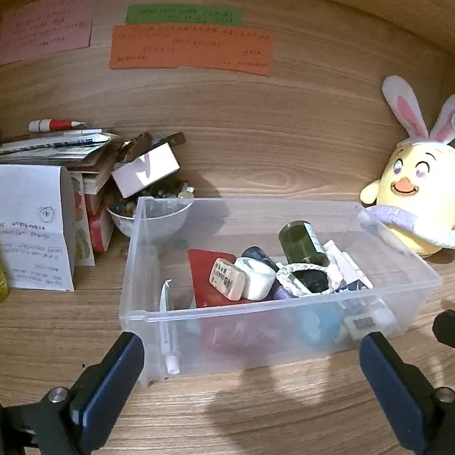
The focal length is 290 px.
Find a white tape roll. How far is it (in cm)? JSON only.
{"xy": [255, 277], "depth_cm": 23.8}
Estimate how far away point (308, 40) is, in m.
0.302
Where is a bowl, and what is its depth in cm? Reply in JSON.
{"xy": [155, 219], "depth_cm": 28.6}
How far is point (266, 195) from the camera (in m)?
0.427
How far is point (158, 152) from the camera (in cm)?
28.8
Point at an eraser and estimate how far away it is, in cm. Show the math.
Location: (224, 277)
Edge pixels: (219, 292), (236, 266)
Size in pixels = √((236 − 219)² + (292 − 266)²) = 31 px
Physical size ≈ 2.6 cm
Distance from the camera = focal length × physical size ÷ size in pixels = 290 × 2.6 ÷ 31 = 24.3 cm
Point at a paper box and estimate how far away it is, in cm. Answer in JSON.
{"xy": [146, 171], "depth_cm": 29.1}
